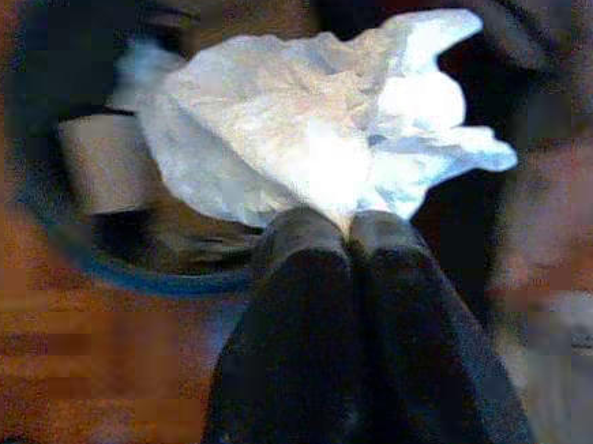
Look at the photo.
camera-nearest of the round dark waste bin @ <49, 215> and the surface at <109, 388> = the round dark waste bin @ <49, 215>
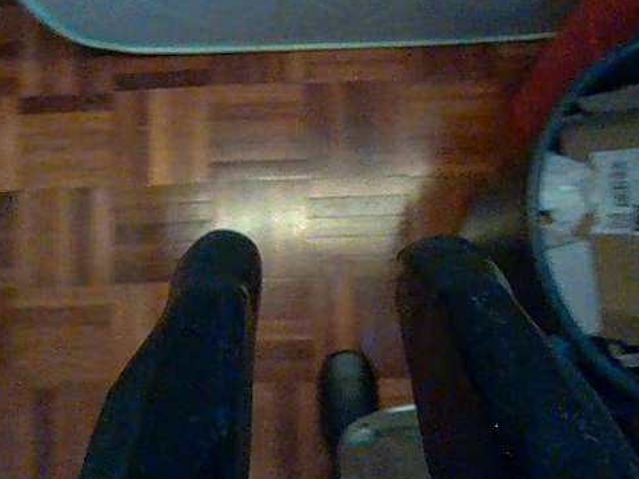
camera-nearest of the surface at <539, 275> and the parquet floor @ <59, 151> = the surface at <539, 275>
